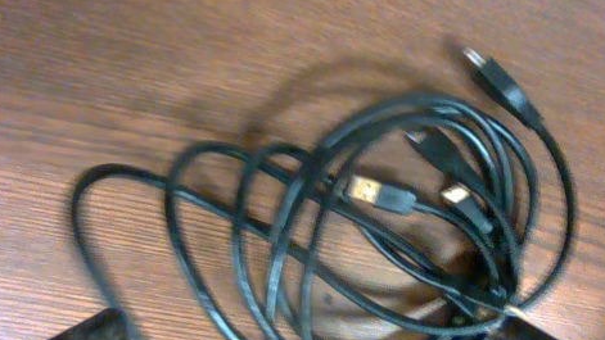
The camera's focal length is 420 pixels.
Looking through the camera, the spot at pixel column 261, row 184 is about 20.9 centimeters away.
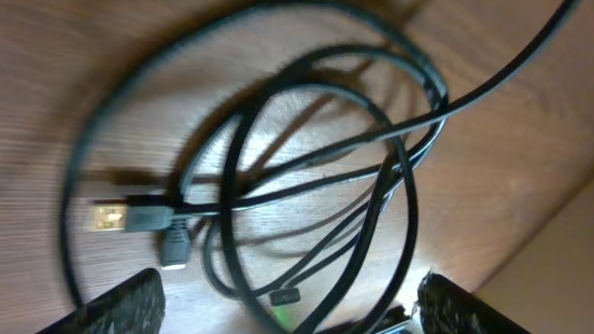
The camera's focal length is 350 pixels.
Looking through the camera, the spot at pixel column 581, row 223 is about 62.9 centimeters away.
